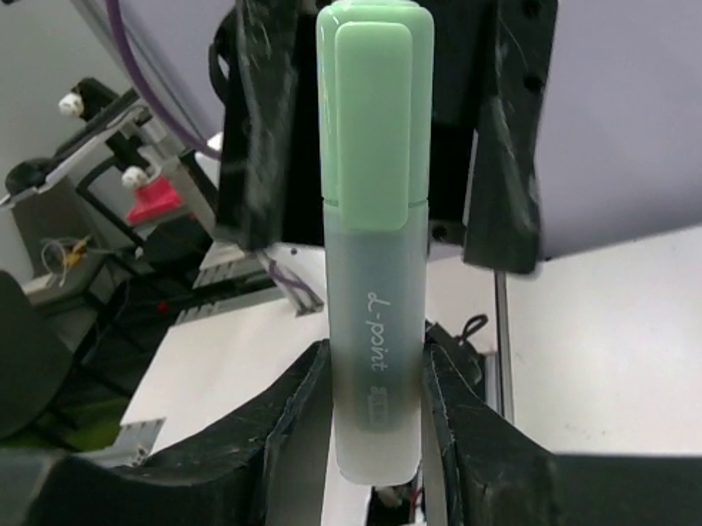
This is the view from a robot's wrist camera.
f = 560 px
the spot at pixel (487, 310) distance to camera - 71.6 centimetres.
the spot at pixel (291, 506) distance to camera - 8.8 centimetres.
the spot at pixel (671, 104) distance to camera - 62.2 centimetres.
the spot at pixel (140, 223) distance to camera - 145.2 centimetres.
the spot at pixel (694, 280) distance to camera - 60.9 centimetres.
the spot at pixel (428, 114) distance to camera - 12.1 centimetres.
